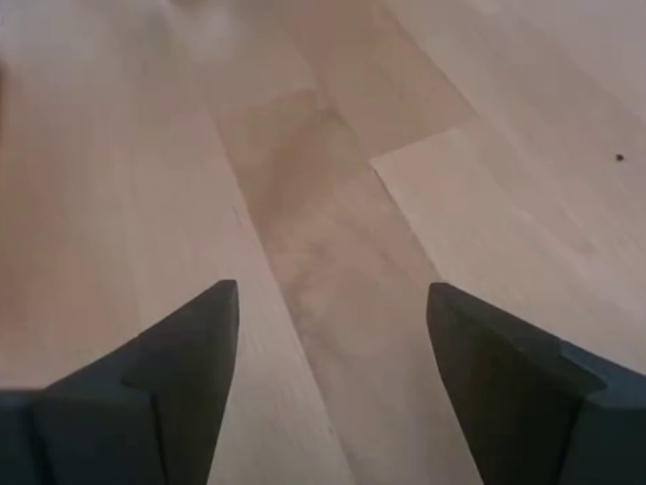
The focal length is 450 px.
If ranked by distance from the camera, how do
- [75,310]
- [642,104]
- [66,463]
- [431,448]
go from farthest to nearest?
1. [642,104]
2. [75,310]
3. [431,448]
4. [66,463]

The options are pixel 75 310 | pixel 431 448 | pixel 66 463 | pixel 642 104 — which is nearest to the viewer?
pixel 66 463

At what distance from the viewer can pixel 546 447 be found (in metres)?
0.065

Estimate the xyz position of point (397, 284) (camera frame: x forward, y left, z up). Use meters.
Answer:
(0.141, -0.023, -0.013)

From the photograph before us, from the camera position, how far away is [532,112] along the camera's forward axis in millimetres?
174

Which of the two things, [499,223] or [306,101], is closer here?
[499,223]

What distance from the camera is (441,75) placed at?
0.188m

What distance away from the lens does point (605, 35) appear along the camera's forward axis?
193 millimetres

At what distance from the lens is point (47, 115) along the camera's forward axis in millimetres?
195

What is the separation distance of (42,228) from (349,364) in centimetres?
12.6

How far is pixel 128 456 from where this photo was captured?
5.3cm

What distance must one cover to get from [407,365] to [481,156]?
8.3 centimetres

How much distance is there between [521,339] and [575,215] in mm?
91

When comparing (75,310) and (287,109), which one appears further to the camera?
(287,109)

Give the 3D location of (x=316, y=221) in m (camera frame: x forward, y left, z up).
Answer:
(0.155, 0.003, 0.007)

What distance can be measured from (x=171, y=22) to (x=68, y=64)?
56 mm

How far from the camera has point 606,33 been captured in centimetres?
19.4

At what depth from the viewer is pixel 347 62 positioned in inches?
7.74

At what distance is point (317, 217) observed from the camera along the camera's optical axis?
15.5 cm

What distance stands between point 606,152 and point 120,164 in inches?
7.20

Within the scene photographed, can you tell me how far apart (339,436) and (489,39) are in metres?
0.175

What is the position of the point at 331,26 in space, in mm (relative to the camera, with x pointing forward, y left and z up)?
(211, -4, 102)

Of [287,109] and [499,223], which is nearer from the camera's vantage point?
[499,223]
